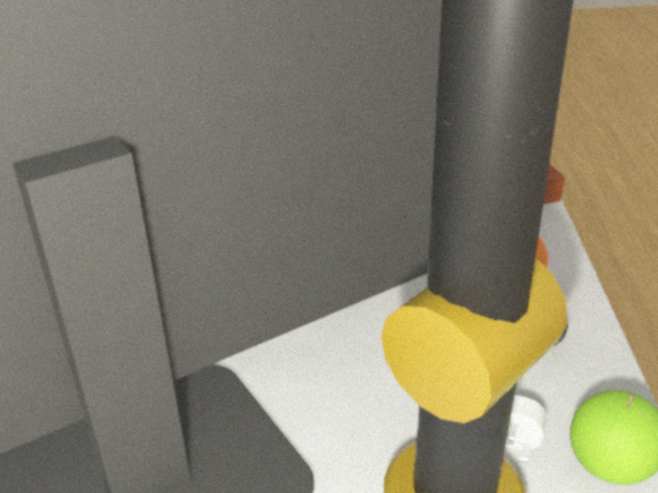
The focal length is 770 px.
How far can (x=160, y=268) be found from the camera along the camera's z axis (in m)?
0.478

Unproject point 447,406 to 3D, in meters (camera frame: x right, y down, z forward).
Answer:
(0.066, 0.089, 0.426)

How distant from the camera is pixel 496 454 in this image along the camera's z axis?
472 millimetres

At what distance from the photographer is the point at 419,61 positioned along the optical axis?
0.517 m

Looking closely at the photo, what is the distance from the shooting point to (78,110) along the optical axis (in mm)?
402

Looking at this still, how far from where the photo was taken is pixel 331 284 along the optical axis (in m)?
0.572

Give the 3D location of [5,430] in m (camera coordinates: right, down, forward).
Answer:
(-0.200, 0.114, 0.470)

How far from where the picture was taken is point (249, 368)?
0.670 meters

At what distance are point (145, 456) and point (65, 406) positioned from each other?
6.5 cm

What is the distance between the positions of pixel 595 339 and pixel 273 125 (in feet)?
1.267

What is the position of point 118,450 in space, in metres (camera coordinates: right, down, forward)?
(-0.137, 0.133, 0.494)

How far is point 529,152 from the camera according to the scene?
13.93 inches

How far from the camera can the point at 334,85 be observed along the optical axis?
0.486 m

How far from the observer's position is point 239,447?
58.3 centimetres

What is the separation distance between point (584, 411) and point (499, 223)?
0.808 ft
